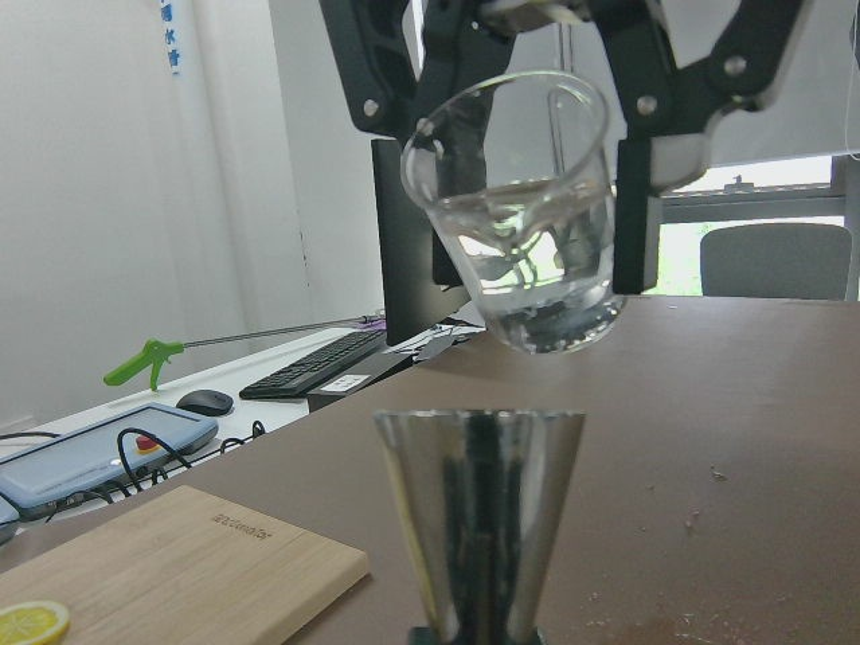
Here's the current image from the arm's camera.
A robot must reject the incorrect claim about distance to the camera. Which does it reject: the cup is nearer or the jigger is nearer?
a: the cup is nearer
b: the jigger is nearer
a: the cup is nearer
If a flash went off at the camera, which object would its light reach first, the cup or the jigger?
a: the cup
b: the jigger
b: the jigger
